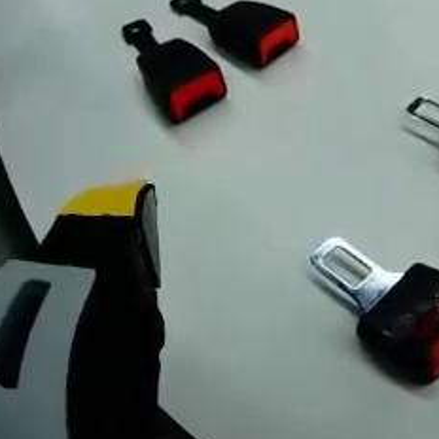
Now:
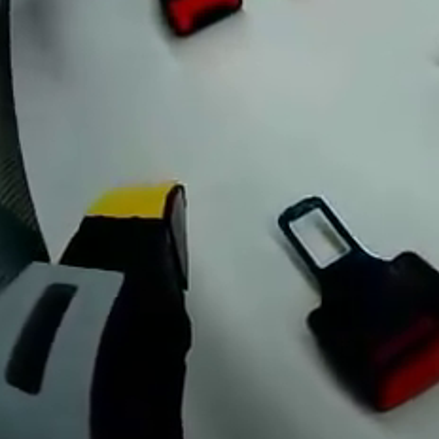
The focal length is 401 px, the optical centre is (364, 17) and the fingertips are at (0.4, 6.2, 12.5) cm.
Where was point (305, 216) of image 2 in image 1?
[330, 255]
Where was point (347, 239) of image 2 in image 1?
[367, 265]
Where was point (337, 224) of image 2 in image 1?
[356, 256]
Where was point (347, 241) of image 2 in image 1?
[367, 266]
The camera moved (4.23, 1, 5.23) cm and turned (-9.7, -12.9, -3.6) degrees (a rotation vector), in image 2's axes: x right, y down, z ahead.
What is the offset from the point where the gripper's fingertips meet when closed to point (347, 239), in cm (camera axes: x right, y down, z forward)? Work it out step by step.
Match in image 1: (367, 265)
Lens distortion: large, but it has little effect on this depth
Without the rotation = (367, 265) rotated by (9.7, 12.9, 3.6) degrees = (442, 186)
Shift in x = 442 − 347 = 95 px
Pixels from centre = 442 − 364 = 78 px
Depth = (focal length × move right − pixels from centre × move ahead) ÷ shift = (401 × 4.23 − 78 × 5.23) ÷ 95 = (1696.23 − 407.94) ÷ 95 = 1288.29 ÷ 95 = 13.6 cm
Right of the camera ≈ -0.7 cm
Down from the camera ≈ 8.5 cm
Offset = (right, down, depth) − fingertips = (-0.7, 8.5, 13.6) − (0.4, 6.2, 12.5) = (-1.1, 2.3, 1.1) cm
Between the fingers? no
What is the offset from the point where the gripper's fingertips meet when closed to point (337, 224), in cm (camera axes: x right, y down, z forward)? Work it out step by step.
Match in image 1: (356, 256)
Lens distortion: large, but it has little effect on this depth
Without the rotation = (356, 256) rotated by (9.7, 12.9, 3.6) degrees = (432, 176)
Shift in x = 432 − 337 = 95 px
Pixels from centre = 432 − 364 = 68 px
Depth = (focal length × move right − pixels from centre × move ahead) ÷ shift = (401 × 4.23 − 68 × 5.23) ÷ 95 = (1696.23 − 355.64) ÷ 95 = 1340.59 ÷ 95 = 14.1 cm
Right of the camera ≈ -1.0 cm
Down from the camera ≈ 8.1 cm
Offset = (right, down, depth) − fingertips = (-1.0, 8.1, 14.1) − (0.4, 6.2, 12.5) = (-1.4, 1.9, 1.6) cm
Between the fingers? no
